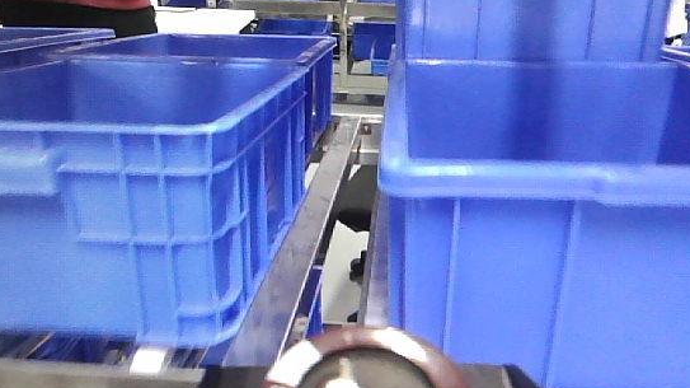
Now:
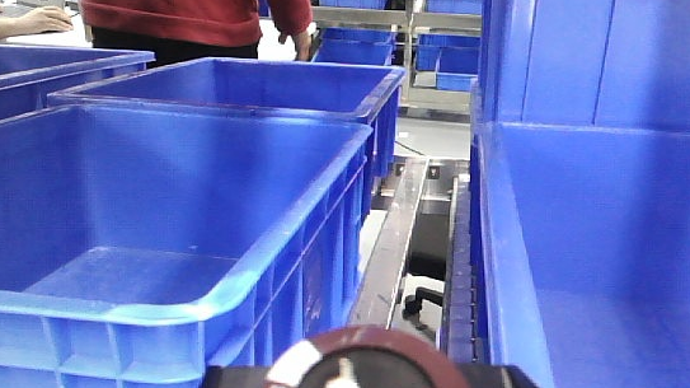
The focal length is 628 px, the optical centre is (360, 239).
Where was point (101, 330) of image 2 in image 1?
[148, 144]
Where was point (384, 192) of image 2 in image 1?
[323, 147]
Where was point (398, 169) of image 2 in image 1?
[335, 127]
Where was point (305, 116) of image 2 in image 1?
[255, 62]
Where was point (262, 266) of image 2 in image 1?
[241, 116]
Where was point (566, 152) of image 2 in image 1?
[456, 82]
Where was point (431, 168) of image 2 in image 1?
[364, 125]
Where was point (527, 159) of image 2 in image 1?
[429, 89]
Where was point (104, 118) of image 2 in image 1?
[91, 69]
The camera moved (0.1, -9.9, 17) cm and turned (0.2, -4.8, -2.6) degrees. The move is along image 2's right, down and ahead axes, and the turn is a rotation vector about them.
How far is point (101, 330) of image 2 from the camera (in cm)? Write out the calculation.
Match in image 1: (148, 144)
Lens distortion: small
Corrected for the turn = (148, 144) rotated by (-0.2, 4.8, 2.6) degrees = (210, 140)
Parallax in y = 140 − 330 = -190 px
Pixels from centre = 140 − 239 = -99 px
Depth = (focal length × move down − pixels from centre × move ahead) ÷ parallax = (628 × (-9.9) − (-99) × 17) ÷ (-190) = (-6217.2 − (-1683)) ÷ (-190) = -4534.2 ÷ (-190) = 23.9 cm
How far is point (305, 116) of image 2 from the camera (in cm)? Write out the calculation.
Match in image 1: (255, 62)
Lens distortion: small
Corrected for the turn = (255, 62) rotated by (-0.2, 4.8, 2.6) degrees = (316, 63)
Parallax in y = 63 − 116 = -53 px
Pixels from centre = 63 − 239 = -176 px
Depth = (focal length × move down − pixels from centre × move ahead) ÷ parallax = (628 × (-9.9) − (-176) × 17) ÷ (-53) = (-6217.2 − (-2992)) ÷ (-53) = -3225.2 ÷ (-53) = 60.9 cm
